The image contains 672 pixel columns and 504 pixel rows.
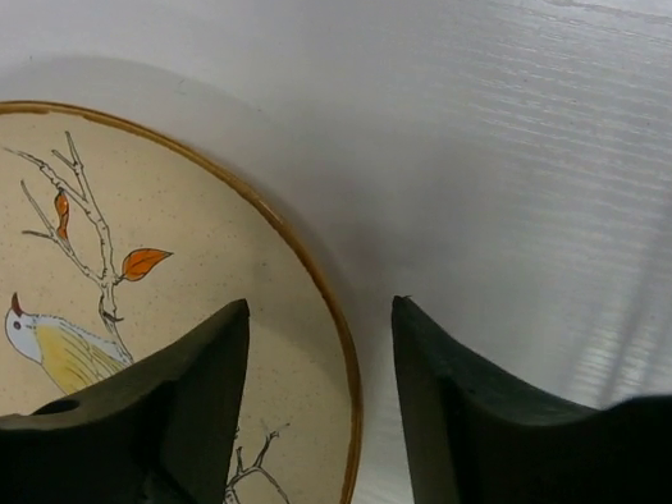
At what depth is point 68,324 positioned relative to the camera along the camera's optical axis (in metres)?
0.191

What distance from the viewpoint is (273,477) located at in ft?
0.578

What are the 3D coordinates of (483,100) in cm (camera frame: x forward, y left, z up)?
(13.6, -4.0, 4.1)

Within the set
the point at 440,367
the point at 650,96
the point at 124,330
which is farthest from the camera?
the point at 124,330

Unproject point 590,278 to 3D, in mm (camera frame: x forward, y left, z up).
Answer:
(142, -72, -7)

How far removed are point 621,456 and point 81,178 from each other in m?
0.172

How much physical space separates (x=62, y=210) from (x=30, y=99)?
0.039 meters

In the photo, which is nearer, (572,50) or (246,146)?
(572,50)

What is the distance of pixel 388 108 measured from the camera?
0.143 meters

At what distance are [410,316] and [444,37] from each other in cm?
7.4

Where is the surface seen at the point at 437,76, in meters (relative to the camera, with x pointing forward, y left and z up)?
(0.137, -0.028, 0.048)

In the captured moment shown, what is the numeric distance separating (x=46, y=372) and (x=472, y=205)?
0.580 feet

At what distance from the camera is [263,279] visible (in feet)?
0.512

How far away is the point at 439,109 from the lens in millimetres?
139

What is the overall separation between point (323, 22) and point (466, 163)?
5.6 centimetres

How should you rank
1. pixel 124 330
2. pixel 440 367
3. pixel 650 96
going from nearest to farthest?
pixel 440 367 → pixel 650 96 → pixel 124 330

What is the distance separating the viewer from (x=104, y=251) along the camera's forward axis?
17.4 centimetres

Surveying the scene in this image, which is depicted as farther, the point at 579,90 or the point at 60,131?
the point at 60,131

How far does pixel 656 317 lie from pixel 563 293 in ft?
0.083

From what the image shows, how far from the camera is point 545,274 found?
0.145 meters

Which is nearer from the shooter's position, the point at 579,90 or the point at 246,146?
the point at 579,90

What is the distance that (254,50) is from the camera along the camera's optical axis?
0.484 ft

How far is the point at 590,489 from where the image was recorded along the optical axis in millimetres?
39
